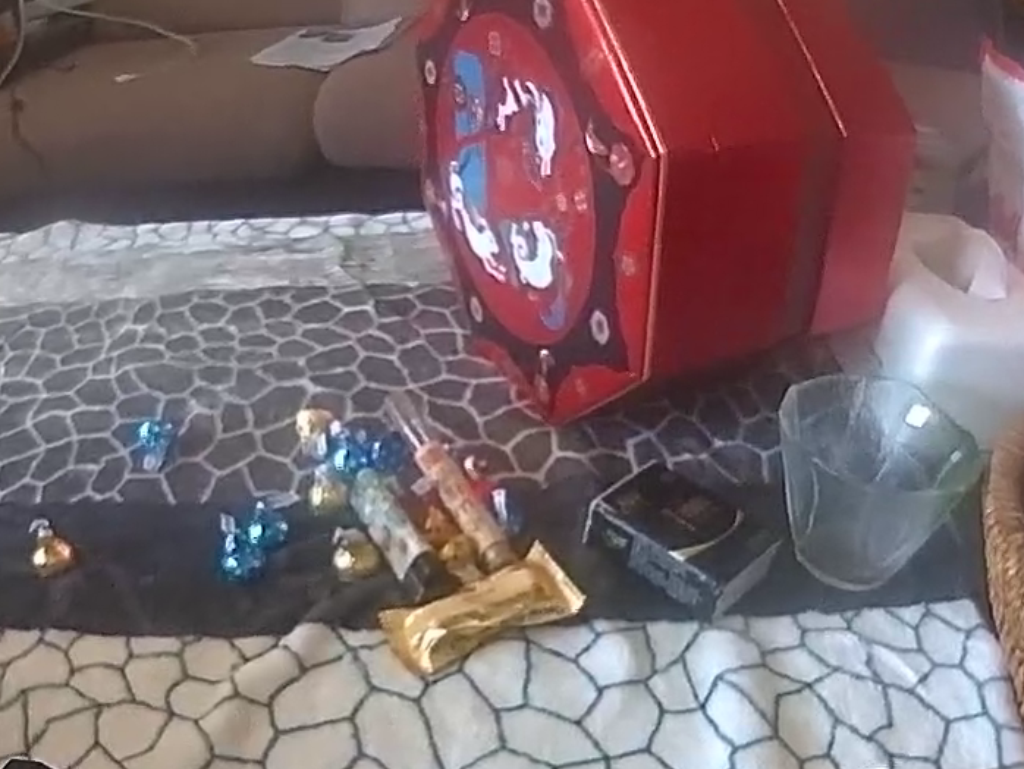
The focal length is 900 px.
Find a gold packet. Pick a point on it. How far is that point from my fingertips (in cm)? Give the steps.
Where the fingertips would meet: pixel (456, 755), depth ≈ 12.9 cm
Gold packet: pixel (433, 636), depth ≈ 36.9 cm
Forward = object depth − fingertip depth = 36.9 − 12.9 = 24.0 cm
Right of the fingertips ≈ -0.8 cm
Down from the fingertips ≈ 1.7 cm
Total distance = √(forward² + right² + down²) = √(24.0² + (-0.8)² + 1.7²) = 24.1 cm
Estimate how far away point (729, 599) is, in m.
0.38
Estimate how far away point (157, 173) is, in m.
1.15
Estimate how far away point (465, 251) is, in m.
0.53
